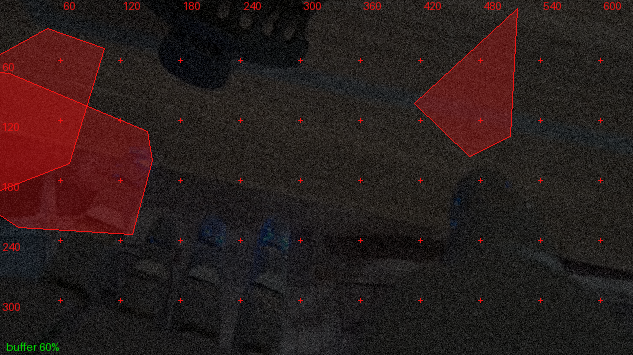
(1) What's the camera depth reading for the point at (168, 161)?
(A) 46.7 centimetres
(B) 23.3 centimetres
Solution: (A) 46.7 centimetres
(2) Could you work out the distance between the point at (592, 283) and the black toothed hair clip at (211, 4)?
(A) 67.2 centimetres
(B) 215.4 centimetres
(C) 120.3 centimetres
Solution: (A) 67.2 centimetres
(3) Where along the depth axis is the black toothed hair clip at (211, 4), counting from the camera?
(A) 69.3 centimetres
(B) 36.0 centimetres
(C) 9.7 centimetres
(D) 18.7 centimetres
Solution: (D) 18.7 centimetres
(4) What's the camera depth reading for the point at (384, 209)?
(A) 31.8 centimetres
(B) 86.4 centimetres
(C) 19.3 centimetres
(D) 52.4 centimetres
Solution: (D) 52.4 centimetres
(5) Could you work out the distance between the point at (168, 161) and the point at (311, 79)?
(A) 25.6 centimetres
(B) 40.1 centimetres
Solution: (A) 25.6 centimetres
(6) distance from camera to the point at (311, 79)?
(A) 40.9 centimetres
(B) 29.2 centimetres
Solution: (B) 29.2 centimetres
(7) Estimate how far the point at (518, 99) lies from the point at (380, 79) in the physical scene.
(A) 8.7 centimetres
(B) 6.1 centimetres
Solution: (A) 8.7 centimetres
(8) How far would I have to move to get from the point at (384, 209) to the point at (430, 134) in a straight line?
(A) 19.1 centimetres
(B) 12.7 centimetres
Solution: (A) 19.1 centimetres
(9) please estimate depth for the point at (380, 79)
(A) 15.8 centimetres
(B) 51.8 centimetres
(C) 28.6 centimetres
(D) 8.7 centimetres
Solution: (C) 28.6 centimetres
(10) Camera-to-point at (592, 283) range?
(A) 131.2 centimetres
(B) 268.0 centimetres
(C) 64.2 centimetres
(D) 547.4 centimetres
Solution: (C) 64.2 centimetres
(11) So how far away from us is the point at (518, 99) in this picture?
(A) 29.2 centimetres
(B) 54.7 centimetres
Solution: (A) 29.2 centimetres
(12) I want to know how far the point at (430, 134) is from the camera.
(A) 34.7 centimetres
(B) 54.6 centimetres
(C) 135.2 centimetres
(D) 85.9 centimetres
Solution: (A) 34.7 centimetres
